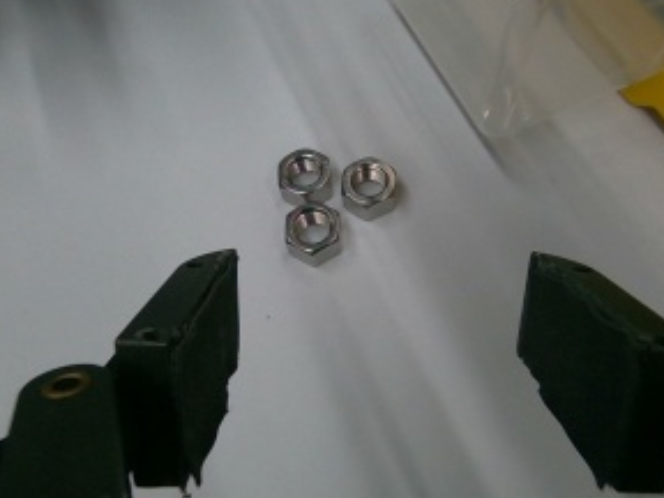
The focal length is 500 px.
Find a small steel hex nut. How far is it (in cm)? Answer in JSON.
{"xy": [305, 162], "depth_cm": 20.9}
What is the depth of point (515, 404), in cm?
17.2
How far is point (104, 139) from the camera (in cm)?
23.7
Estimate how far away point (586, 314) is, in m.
0.080
